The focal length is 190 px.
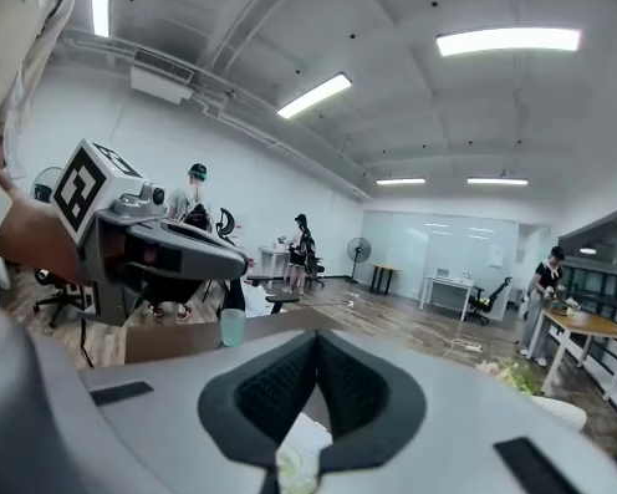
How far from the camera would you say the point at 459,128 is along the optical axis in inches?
102.88

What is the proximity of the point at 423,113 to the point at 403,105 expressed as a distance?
407 mm

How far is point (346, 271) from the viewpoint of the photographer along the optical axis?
19.078 ft

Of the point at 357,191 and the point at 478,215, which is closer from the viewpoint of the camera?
the point at 478,215

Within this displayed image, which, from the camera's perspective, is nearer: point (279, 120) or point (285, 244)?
point (279, 120)

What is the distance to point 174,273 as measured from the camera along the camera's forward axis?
13.5 centimetres

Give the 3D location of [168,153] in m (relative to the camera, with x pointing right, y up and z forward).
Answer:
(-2.340, 1.515, 2.521)

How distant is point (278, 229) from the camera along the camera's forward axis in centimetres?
407.8

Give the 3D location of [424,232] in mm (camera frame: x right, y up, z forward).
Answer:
(3059, 377, 4425)

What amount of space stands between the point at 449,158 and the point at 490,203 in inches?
58.51

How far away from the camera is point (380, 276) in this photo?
5.005 m

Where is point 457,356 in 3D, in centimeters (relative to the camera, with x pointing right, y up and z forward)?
(183.0, -139.7, 176.8)

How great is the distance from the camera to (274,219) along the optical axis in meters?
3.992

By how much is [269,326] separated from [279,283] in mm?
3343

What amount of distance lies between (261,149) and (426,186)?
4.367 meters

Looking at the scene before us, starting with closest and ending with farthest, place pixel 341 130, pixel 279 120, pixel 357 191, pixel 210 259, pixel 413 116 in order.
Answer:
pixel 210 259 < pixel 413 116 < pixel 279 120 < pixel 341 130 < pixel 357 191

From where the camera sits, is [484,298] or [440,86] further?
[484,298]

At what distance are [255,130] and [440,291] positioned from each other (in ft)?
17.422

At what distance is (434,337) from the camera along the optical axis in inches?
90.60

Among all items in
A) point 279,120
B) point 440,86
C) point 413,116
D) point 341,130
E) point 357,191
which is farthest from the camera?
point 357,191

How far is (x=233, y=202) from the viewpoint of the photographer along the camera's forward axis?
3377 millimetres

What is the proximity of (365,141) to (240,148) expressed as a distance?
9.493 ft

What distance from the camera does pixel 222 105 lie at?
2.386 m
